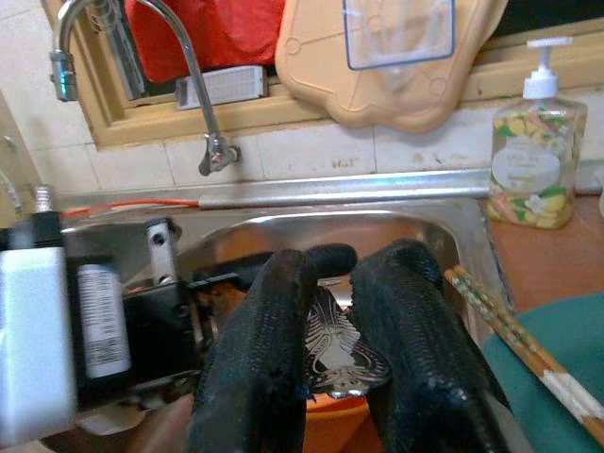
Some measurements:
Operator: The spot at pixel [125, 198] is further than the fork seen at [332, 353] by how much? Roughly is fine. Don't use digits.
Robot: sixty-six centimetres
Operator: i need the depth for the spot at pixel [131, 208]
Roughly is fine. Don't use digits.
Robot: sixty-nine centimetres
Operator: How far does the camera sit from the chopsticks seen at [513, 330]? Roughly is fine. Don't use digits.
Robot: twenty-one centimetres
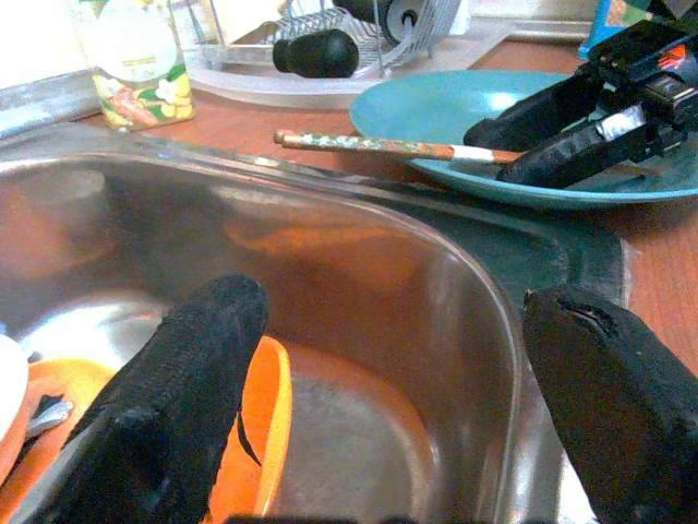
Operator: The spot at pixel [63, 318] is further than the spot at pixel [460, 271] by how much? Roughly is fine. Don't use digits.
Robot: fourteen centimetres
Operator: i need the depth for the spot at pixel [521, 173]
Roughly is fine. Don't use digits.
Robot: twenty-two centimetres
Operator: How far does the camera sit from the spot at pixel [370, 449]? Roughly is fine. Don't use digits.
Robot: twenty-nine centimetres
